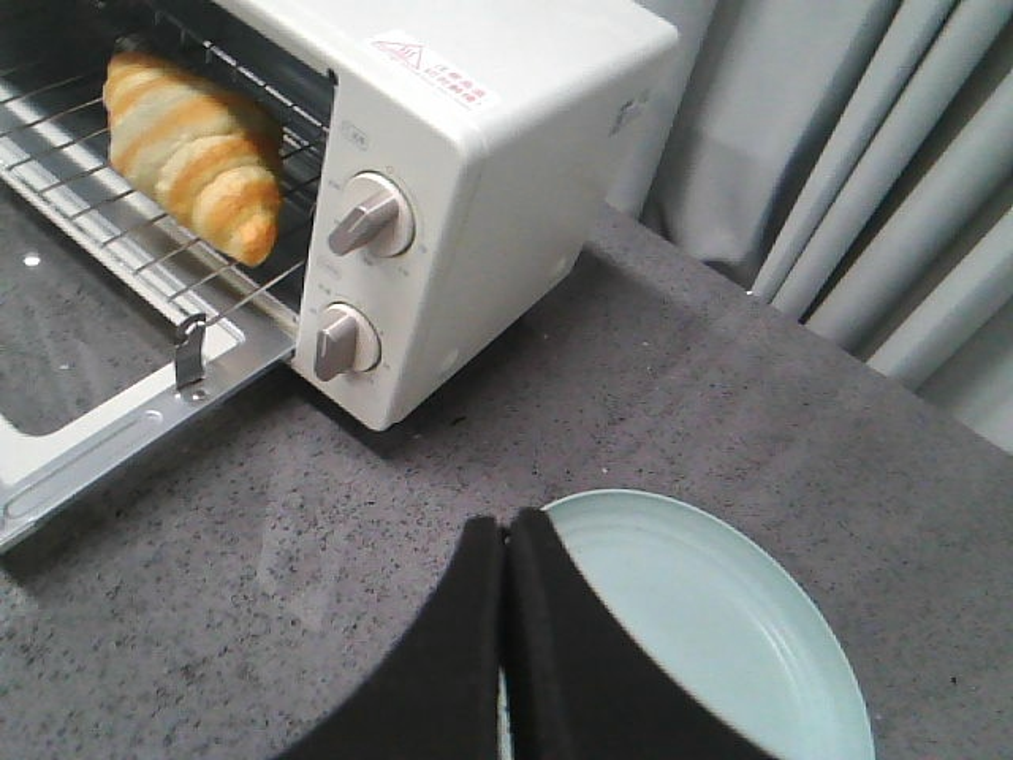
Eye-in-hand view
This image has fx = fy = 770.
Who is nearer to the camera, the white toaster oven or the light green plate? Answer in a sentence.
The white toaster oven is nearer.
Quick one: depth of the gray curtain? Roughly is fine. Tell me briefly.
568 mm or so.
